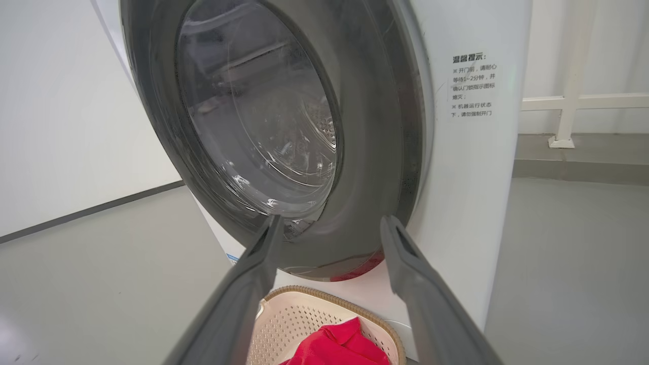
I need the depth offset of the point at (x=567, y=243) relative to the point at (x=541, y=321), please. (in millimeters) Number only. 137
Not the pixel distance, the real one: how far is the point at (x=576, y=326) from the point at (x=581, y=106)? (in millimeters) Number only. 779
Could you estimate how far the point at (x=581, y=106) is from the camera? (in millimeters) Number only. 802
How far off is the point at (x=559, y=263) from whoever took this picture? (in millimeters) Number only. 562
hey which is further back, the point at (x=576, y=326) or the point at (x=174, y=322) point at (x=174, y=322)
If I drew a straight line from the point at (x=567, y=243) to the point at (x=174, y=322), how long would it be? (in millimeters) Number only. 1051
